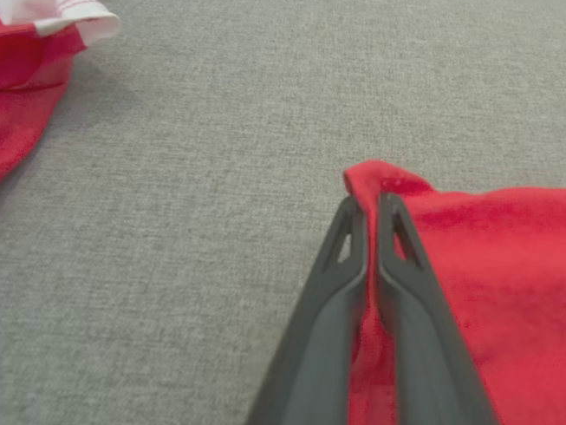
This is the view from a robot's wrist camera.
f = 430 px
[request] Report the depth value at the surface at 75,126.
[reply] approx. 0.169 m
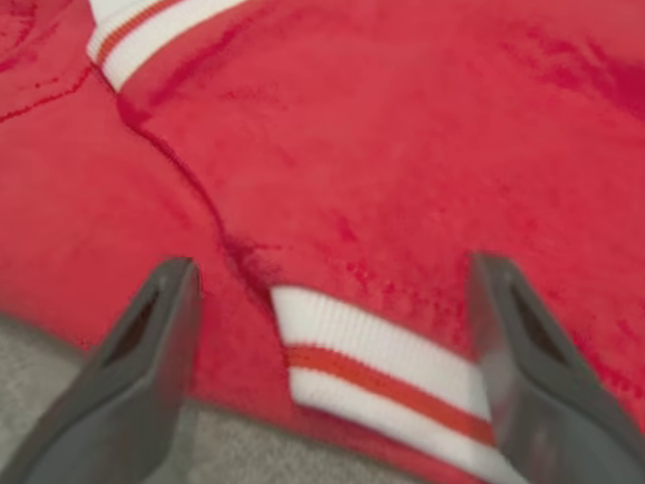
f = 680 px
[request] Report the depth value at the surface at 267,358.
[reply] approx. 0.103 m
